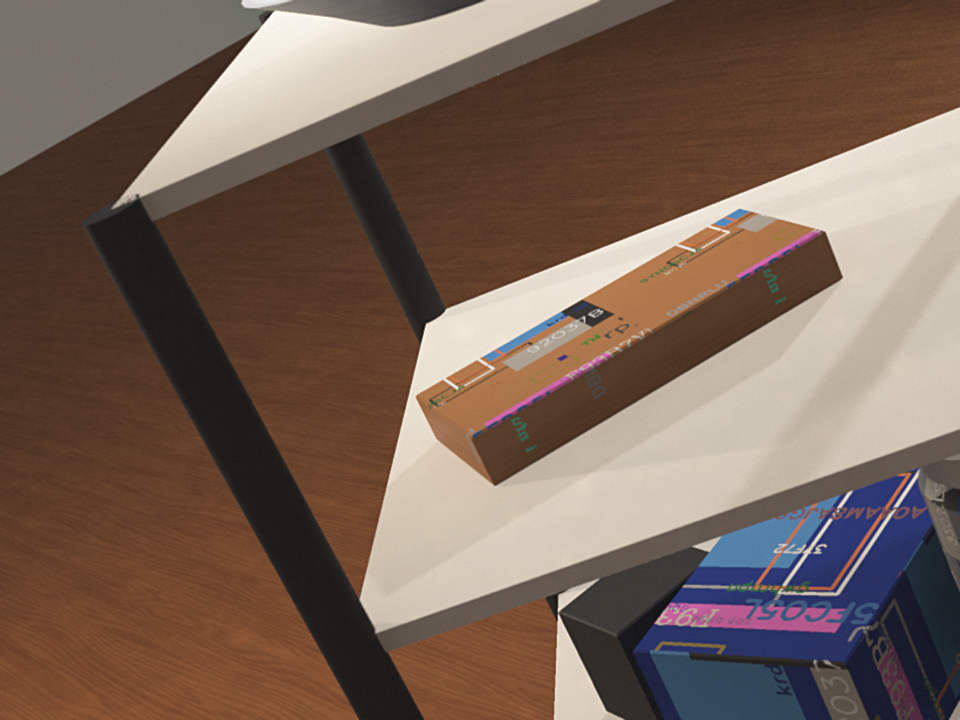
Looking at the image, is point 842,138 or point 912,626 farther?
point 842,138

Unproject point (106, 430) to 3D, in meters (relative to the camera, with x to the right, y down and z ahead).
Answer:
(-0.537, 0.101, 2.402)

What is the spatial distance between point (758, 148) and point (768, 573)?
1.720m

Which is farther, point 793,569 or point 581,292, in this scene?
point 581,292

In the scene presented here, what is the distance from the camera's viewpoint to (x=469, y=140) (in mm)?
3009

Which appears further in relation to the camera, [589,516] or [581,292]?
[581,292]

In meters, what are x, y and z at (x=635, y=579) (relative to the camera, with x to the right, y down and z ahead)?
(0.063, 0.088, 0.673)

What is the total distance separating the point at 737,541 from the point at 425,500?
139 mm

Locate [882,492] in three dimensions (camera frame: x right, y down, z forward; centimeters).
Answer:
(15.3, 5.0, 63.6)

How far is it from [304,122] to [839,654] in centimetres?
25.6

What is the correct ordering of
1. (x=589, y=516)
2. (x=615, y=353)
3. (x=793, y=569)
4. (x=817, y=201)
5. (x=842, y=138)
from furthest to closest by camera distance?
1. (x=842, y=138)
2. (x=817, y=201)
3. (x=793, y=569)
4. (x=615, y=353)
5. (x=589, y=516)

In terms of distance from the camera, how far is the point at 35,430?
255.5 cm

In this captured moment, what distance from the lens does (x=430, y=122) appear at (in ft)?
10.736

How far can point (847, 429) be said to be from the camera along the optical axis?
0.499m

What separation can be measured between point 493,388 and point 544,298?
12.9 cm

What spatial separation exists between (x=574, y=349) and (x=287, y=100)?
0.491 ft

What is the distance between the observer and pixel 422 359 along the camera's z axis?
2.322 ft

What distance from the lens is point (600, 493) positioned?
0.530m

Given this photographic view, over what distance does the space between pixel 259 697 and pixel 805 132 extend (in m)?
1.156

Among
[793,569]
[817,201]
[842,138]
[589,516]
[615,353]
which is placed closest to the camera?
[589,516]

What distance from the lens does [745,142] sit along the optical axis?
2.325 m

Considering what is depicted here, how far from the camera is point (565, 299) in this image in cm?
69.8

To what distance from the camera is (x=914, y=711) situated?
1.912ft
